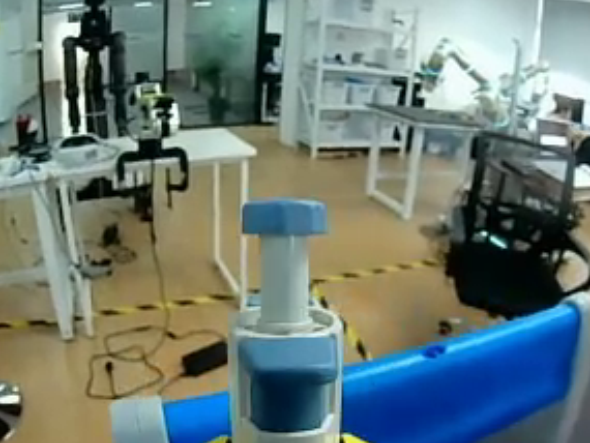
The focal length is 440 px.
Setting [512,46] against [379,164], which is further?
[512,46]

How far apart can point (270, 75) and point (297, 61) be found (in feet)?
3.538

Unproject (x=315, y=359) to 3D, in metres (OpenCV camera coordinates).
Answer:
(0.005, 0.031, 0.094)

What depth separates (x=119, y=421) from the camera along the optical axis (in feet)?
0.473

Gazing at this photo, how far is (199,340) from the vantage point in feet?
5.774

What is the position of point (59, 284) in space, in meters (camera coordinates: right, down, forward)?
(-0.946, 0.233, 1.570)

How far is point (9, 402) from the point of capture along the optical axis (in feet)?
4.146

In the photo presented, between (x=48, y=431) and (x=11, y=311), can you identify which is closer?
(x=48, y=431)

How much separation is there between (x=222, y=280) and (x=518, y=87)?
2351 millimetres

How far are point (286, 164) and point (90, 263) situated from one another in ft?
7.649

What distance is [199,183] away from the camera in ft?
11.827

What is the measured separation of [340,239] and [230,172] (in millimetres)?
1533

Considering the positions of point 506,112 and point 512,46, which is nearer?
point 506,112

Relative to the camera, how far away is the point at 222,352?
1667mm

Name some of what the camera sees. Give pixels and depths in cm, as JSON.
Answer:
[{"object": "pipette", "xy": [282, 381], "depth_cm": 9.1}]

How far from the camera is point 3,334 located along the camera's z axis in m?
1.645

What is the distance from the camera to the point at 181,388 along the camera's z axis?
149.8 centimetres

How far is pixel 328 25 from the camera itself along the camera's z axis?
428.0cm
